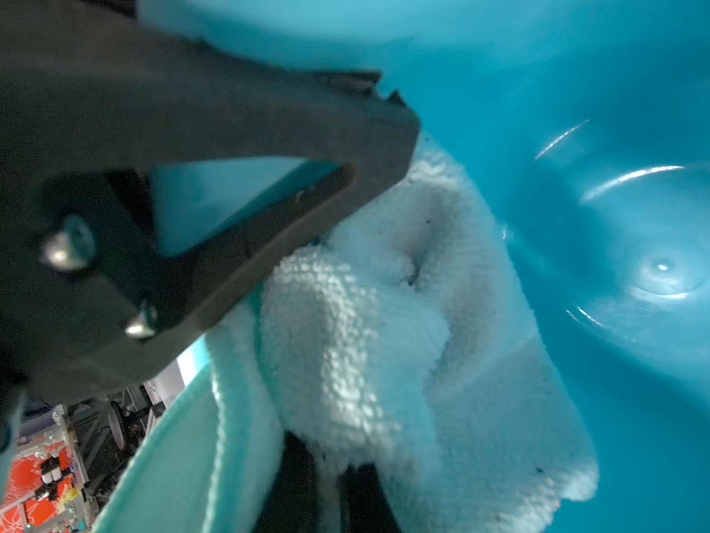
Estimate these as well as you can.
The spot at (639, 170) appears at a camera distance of 5.9 in.
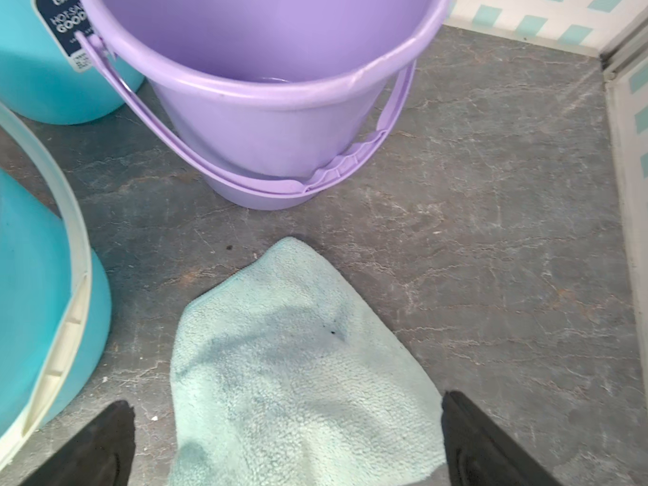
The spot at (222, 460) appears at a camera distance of 8.8 in.
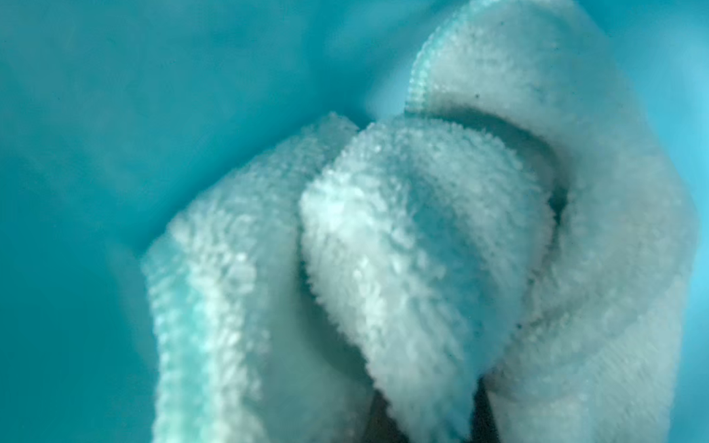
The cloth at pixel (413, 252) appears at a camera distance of 3.2 in.
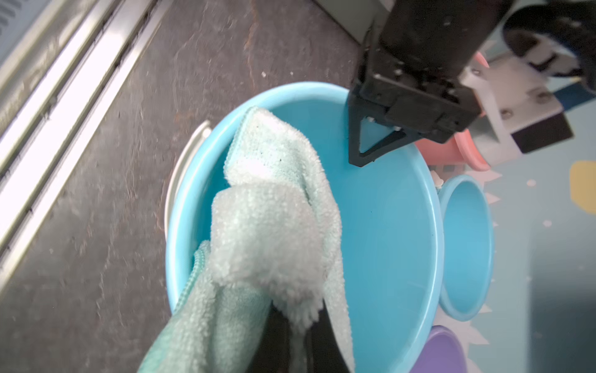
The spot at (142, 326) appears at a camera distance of 10.5 in.
